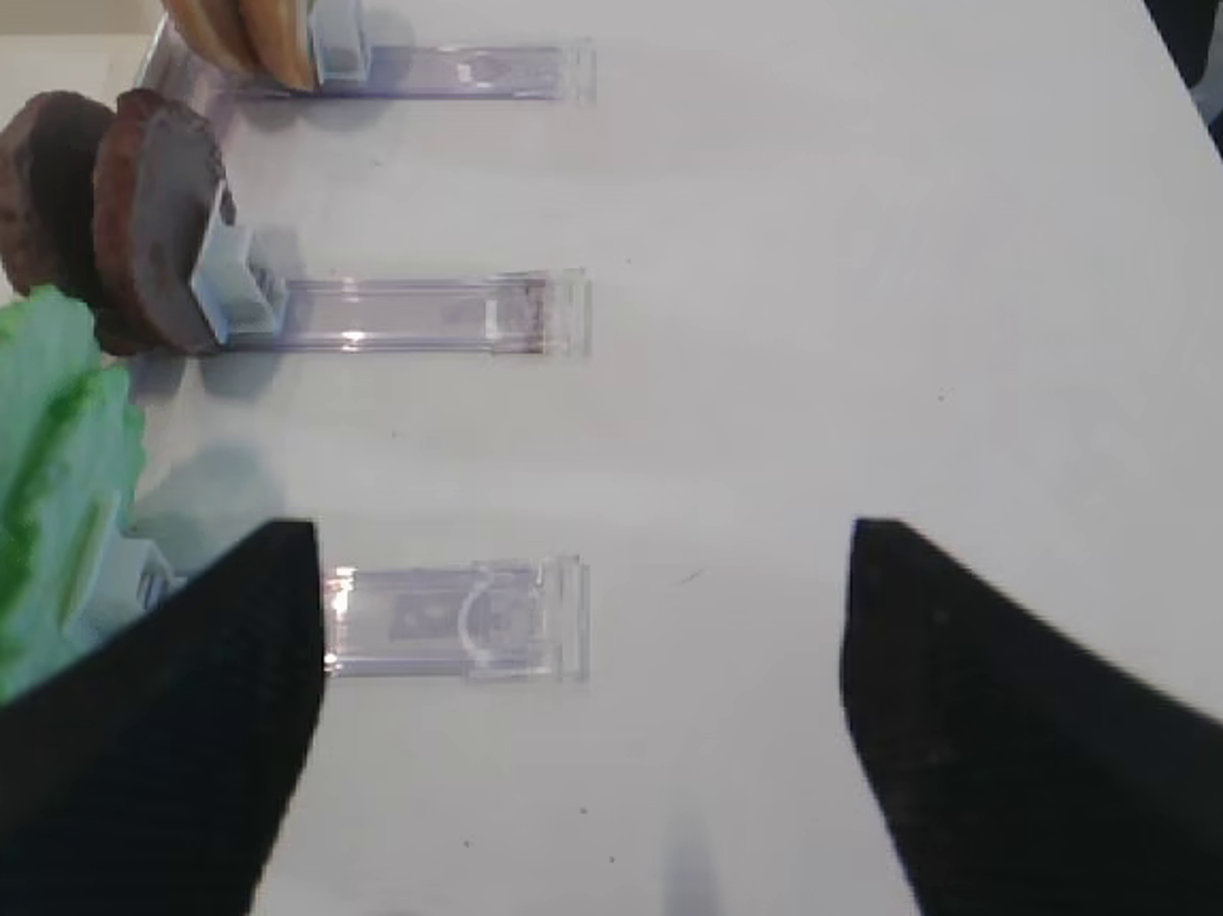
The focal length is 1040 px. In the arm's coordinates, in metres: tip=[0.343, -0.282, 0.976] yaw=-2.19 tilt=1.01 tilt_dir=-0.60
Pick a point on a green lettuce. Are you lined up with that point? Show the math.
Green lettuce: at (26, 493)
Spot straight below the gripper: (605, 904)
Error right in the picture ≈ -0.135 m
Error up in the picture ≈ 0.072 m
Picture right, in the arm's axes = (cos(yaw), sin(yaw)) = (cos(-2.19), sin(-2.19)) = (-0.580, -0.814)
Picture up, in the arm's axes = (-sin(yaw), cos(yaw)) = (0.814, -0.580)
Move = error right × picture right + error up × picture up = -0.135 × (-0.580, -0.814) + 0.072 × (0.814, -0.580) = (0.137, 0.068) m
Target = tip + move = (0.343, -0.282) + (0.137, 0.068) = (0.480, -0.214) m
Length of the move = √(0.137² + 0.068²) = 0.153 m
Lined up (within 0.02 m)? 0.153 ≥ 0.02, so no
